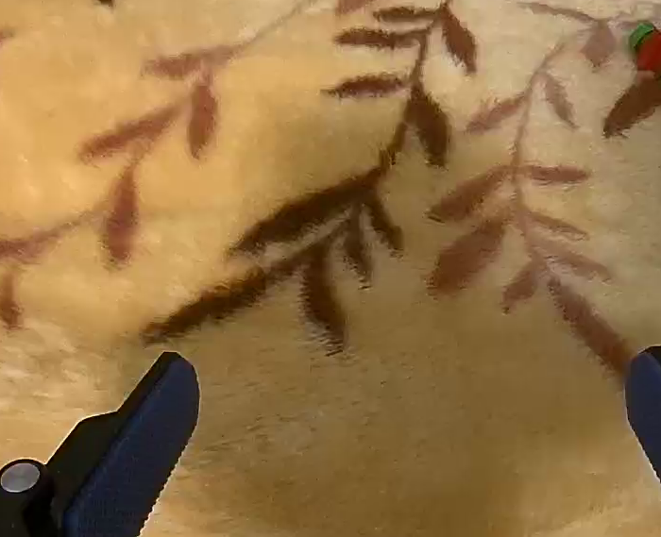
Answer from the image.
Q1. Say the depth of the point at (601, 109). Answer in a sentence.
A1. The range from the camera to the point at (601, 109) is 0.254 m.

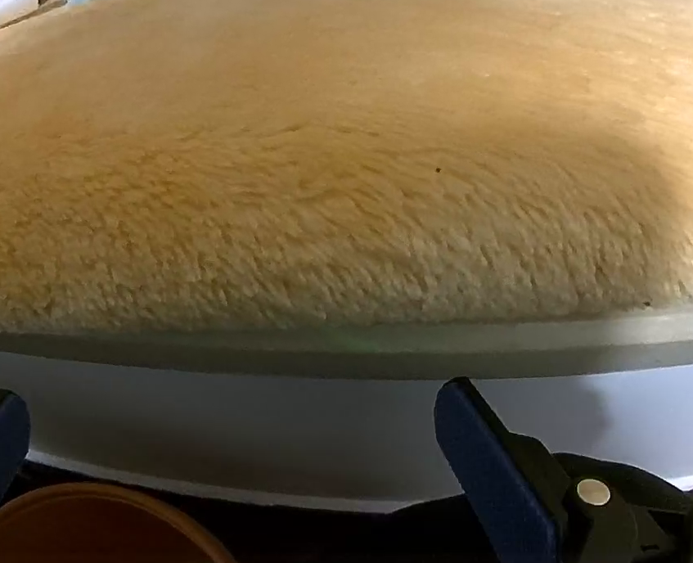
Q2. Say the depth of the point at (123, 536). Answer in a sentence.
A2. The range from the camera to the point at (123, 536) is 0.366 m.

